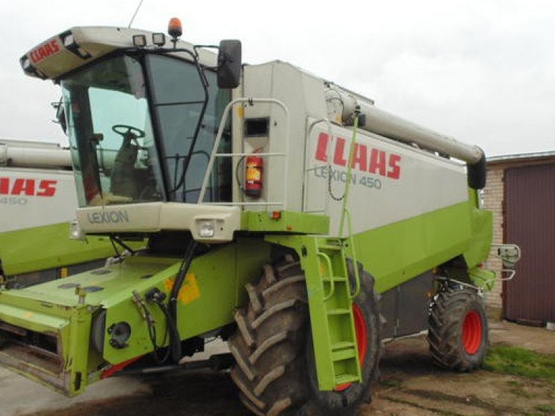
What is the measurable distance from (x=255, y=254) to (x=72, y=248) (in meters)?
5.69

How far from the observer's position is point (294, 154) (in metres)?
4.59

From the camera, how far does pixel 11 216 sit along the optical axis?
8956 millimetres

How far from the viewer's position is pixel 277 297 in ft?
13.4

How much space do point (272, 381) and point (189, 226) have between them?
1.21m

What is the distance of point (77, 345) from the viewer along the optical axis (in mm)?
3557

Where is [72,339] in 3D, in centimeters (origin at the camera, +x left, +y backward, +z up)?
(128, -356, -82)

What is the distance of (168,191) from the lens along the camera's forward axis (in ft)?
13.8

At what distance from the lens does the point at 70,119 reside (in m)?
4.85

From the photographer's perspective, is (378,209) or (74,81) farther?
(378,209)

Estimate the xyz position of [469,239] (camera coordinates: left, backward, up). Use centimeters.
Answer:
(-249, -737, -41)

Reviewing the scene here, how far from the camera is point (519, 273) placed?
11590 mm

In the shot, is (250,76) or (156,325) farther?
(250,76)

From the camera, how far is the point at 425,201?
6415mm

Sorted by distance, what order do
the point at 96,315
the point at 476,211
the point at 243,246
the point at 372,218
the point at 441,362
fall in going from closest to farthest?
the point at 96,315
the point at 243,246
the point at 372,218
the point at 441,362
the point at 476,211

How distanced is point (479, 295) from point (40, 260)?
262 inches

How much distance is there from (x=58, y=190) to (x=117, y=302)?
6.22 metres

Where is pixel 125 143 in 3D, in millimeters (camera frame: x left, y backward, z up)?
(1179, -4410, 503)

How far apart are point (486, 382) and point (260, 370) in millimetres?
3369

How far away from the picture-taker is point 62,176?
31.1 feet

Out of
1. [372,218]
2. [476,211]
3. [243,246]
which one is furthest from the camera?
[476,211]

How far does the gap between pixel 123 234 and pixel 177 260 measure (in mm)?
753

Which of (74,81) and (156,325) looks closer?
(156,325)
